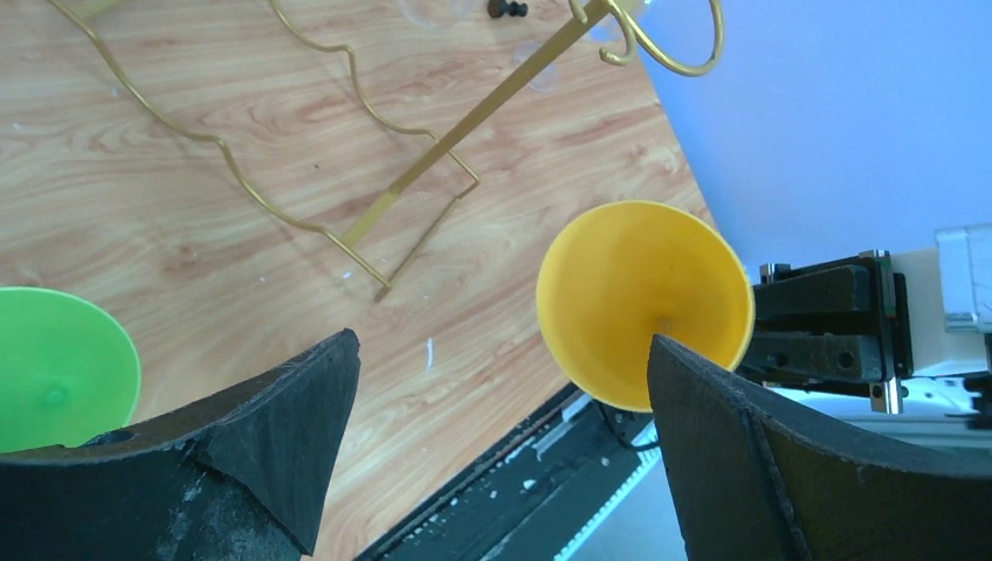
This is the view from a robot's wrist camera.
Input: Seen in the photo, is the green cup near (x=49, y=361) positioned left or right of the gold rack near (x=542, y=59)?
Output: Left
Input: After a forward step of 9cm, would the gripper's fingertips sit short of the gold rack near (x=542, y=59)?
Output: Yes
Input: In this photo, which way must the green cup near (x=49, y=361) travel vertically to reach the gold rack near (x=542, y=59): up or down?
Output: Up
